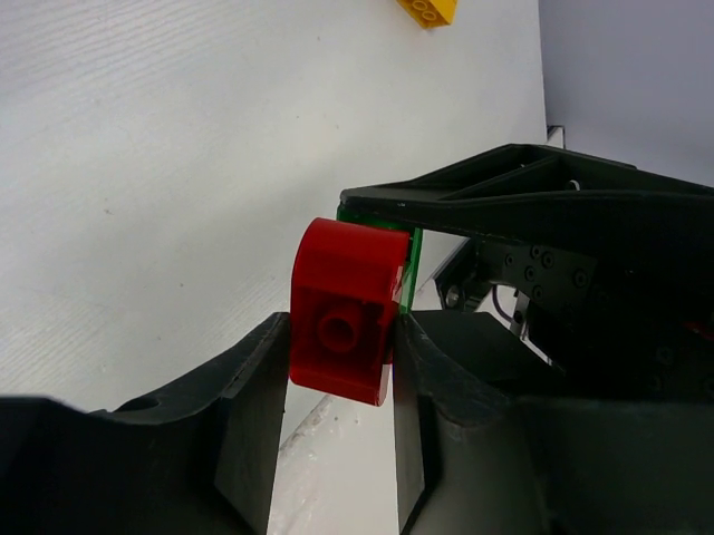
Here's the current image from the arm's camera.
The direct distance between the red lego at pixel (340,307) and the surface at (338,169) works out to 26.7 cm.
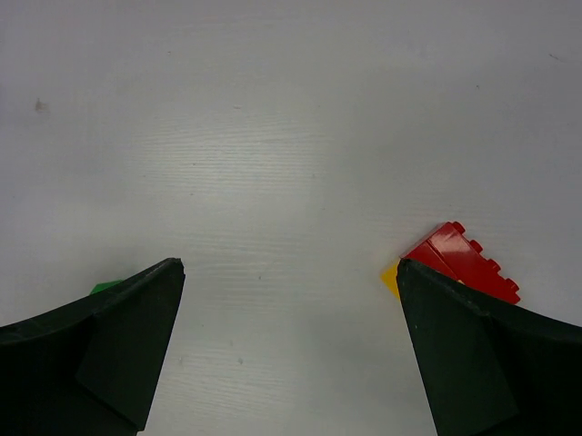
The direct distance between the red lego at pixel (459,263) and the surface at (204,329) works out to 19.7 cm.
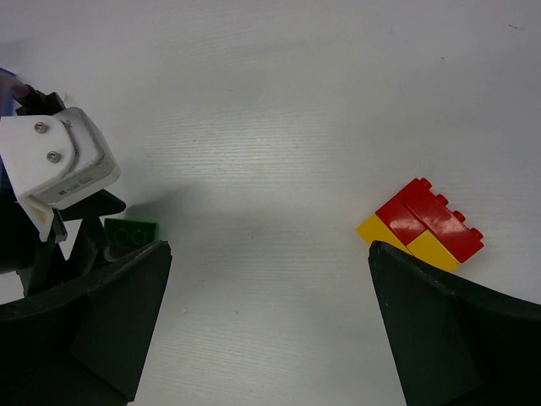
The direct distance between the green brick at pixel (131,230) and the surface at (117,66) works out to 18.1 cm.
